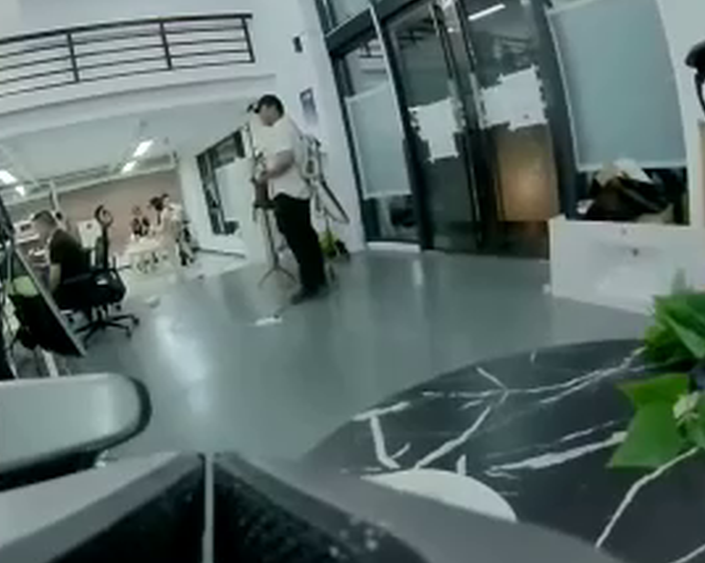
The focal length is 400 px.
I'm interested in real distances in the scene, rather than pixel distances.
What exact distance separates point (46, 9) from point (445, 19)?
4.479 meters

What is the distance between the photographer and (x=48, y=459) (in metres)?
0.101

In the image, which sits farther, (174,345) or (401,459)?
(174,345)

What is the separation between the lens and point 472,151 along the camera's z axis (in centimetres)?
379.6

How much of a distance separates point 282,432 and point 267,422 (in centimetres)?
12.5

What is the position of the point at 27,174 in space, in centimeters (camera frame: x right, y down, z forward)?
(-375.3, -129.3, 353.8)

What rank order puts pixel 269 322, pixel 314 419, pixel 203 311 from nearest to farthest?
pixel 314 419
pixel 269 322
pixel 203 311

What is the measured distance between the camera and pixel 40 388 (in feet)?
0.352

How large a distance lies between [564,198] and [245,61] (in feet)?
13.118

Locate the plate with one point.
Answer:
(440,493)

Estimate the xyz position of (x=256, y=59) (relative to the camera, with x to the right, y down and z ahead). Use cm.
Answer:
(-113.1, -302.4, 486.7)

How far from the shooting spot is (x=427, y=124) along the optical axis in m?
4.064

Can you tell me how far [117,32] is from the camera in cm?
370.0

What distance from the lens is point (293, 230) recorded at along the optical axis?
132.86 inches

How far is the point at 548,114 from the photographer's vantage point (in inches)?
123.60

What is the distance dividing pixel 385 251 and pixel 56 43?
4.697m

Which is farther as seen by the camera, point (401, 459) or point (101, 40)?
point (101, 40)

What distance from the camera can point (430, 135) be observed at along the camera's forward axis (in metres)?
4.079
